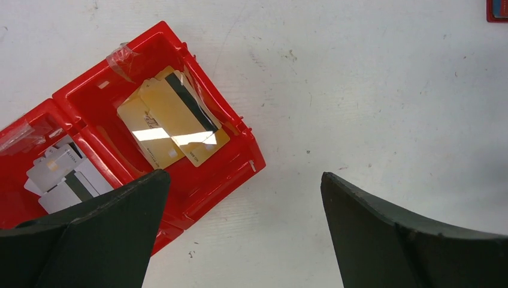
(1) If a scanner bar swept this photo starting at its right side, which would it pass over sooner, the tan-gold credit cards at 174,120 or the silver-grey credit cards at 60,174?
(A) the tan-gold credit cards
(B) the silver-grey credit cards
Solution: (A) the tan-gold credit cards
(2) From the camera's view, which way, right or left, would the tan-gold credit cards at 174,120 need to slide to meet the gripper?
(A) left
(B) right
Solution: (B) right
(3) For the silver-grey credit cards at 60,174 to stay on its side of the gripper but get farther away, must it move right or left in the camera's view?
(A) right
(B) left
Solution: (B) left
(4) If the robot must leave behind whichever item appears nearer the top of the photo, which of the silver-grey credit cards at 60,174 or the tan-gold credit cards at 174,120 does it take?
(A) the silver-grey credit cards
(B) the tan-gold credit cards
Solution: (A) the silver-grey credit cards
